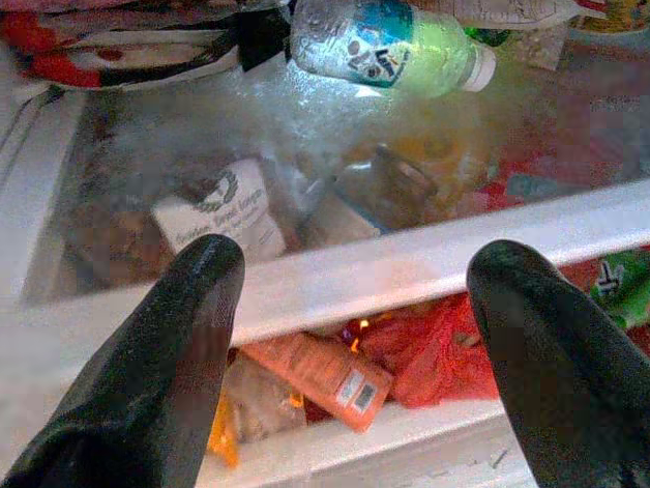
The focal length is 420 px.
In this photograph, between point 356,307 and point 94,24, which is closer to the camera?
point 356,307

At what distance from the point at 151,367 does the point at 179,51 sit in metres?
0.249

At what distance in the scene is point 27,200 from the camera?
17.6cm

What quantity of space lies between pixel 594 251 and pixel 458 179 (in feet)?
0.475

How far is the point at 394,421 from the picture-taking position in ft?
1.093

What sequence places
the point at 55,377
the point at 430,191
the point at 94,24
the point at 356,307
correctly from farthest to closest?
the point at 430,191 → the point at 94,24 → the point at 356,307 → the point at 55,377

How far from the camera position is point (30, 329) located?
0.142 m

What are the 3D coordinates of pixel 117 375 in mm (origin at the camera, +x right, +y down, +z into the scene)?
(-29, 18, 59)

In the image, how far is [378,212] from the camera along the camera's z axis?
1.041 feet

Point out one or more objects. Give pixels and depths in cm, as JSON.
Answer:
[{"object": "orange packet", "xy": [322, 369], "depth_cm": 31.7}, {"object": "plastic bottle", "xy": [386, 42], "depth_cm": 26.5}, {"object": "white labelled pack", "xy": [212, 207], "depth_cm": 23.1}, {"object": "low white shelf", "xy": [427, 254], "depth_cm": 19.0}]

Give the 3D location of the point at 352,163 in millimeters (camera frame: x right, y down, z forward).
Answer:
(21, -62, 325)

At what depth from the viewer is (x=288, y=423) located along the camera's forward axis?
324mm

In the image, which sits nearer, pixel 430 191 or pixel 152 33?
pixel 152 33

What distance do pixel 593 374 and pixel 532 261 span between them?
0.105ft

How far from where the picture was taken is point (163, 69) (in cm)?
25.9

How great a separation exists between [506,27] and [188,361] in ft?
1.123

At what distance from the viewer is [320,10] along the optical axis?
0.847 ft

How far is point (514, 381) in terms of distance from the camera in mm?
82
